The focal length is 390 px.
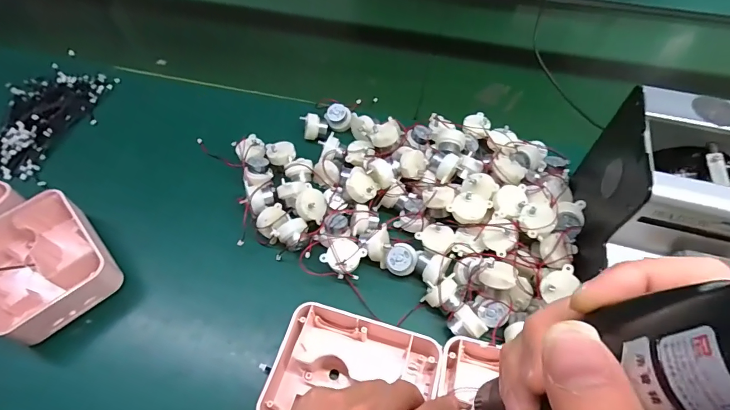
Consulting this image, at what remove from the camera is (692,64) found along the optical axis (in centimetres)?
100.0

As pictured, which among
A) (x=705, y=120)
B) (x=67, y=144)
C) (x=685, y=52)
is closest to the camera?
(x=705, y=120)

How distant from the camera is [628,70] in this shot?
109.9cm

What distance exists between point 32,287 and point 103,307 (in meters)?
0.069

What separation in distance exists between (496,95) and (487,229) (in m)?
0.277

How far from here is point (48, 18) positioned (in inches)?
31.49

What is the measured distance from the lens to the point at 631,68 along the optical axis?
3.592 ft

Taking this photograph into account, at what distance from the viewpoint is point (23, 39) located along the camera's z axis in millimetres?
770

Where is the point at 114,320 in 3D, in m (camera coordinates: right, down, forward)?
(-0.250, 0.115, 0.389)

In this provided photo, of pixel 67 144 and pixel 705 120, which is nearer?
pixel 705 120

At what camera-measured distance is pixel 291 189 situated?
0.422 metres

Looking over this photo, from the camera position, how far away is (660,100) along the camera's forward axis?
31.8cm

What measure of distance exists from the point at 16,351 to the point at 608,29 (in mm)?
1372

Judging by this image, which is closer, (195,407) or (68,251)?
(195,407)

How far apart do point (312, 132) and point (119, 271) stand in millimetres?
253

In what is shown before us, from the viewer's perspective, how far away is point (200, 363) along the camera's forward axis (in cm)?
35.4

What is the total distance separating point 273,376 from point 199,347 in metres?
0.102

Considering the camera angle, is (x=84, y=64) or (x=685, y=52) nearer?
(x=84, y=64)

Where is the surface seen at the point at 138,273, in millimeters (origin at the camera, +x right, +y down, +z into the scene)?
(-234, 70, 402)

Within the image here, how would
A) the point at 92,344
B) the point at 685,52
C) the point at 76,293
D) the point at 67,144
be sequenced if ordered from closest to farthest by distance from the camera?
the point at 76,293
the point at 92,344
the point at 67,144
the point at 685,52

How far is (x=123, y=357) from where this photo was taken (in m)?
0.372

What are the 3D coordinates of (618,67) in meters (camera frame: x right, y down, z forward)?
(0.724, -0.393, 1.114)

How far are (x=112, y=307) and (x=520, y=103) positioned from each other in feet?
1.837
